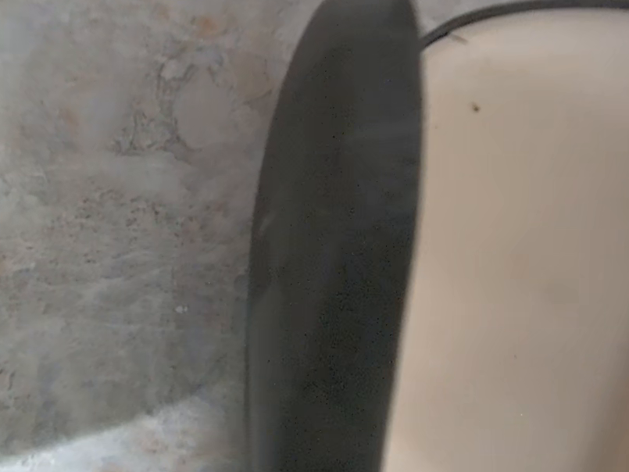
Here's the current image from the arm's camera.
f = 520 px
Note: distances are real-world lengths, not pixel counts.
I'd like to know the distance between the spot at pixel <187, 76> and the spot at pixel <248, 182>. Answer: approx 2.2 centimeters
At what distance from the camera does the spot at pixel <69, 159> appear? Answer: The spot at pixel <69, 159> sits about 7.8 centimeters away.
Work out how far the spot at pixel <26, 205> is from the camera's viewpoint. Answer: It's 7.6 centimeters away.
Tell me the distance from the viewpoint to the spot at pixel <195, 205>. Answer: Around 9.3 centimeters.
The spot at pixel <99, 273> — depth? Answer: Maybe 8.7 centimeters.
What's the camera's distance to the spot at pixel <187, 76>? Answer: 8.4 centimeters, roughly.
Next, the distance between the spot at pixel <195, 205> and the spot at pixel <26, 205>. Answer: Just about 3.0 centimeters.
